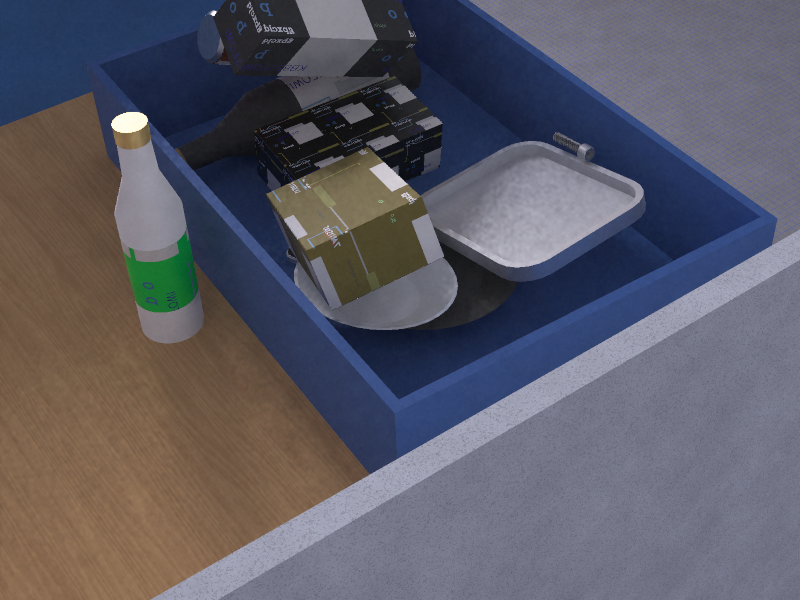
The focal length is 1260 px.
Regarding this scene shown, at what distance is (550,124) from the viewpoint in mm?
1338

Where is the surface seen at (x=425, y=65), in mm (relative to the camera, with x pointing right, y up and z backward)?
(31, 282, -1519)

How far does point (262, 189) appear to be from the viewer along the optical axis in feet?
4.435

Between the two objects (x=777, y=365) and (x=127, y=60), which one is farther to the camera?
(x=127, y=60)

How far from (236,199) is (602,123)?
391 millimetres

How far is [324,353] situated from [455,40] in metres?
0.539

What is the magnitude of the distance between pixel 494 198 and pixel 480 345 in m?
0.169

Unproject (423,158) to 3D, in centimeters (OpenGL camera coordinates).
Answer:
(2.5, 15.1, -134.4)

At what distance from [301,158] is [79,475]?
1.307 feet

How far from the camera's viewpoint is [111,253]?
4.224 feet

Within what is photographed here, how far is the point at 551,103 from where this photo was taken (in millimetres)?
1321

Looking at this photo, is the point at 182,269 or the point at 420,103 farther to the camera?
the point at 420,103

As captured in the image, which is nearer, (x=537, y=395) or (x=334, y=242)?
(x=537, y=395)

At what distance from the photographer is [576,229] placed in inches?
46.26

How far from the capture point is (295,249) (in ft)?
3.743

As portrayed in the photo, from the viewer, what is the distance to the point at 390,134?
1310 mm

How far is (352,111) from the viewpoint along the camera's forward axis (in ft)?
4.373
